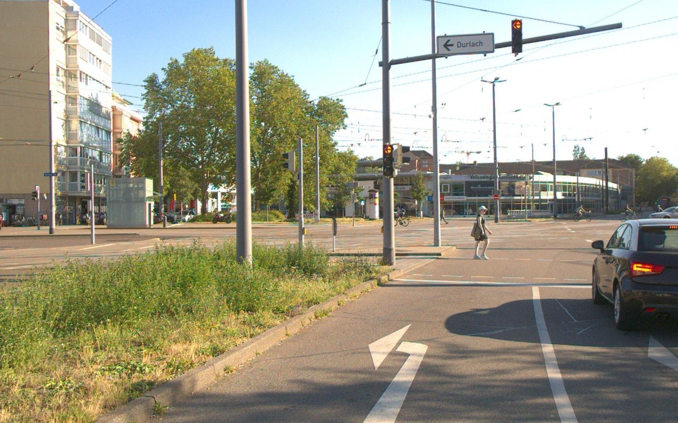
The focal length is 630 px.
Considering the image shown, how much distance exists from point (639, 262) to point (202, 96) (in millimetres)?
68466

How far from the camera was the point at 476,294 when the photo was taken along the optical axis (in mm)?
11333

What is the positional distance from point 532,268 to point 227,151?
60.7 metres

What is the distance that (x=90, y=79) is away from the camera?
74.9m

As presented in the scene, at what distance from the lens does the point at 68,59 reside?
70882mm

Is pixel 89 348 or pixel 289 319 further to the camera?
pixel 289 319

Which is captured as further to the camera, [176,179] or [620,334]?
[176,179]

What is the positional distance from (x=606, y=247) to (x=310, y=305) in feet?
16.2

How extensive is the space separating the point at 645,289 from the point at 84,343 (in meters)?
6.61

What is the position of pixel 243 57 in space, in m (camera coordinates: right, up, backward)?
(-1.74, 2.68, -11.56)

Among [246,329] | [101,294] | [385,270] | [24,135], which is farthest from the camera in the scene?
[24,135]

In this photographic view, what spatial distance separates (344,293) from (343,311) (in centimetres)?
104

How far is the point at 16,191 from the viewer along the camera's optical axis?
216 ft

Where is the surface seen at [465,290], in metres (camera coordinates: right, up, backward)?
(2.37, -1.43, -11.98)

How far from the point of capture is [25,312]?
6.62m

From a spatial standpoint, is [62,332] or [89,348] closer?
[89,348]

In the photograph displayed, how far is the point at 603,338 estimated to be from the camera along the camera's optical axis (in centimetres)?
770

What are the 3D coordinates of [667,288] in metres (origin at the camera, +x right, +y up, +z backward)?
(3.99, -0.89, -7.74)

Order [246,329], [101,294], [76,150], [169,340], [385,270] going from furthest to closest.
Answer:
[76,150]
[385,270]
[101,294]
[246,329]
[169,340]

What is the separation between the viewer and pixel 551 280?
13.9m

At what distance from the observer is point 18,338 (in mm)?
6600

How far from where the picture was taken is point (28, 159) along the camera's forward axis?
66260mm

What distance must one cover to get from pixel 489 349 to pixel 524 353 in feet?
1.33
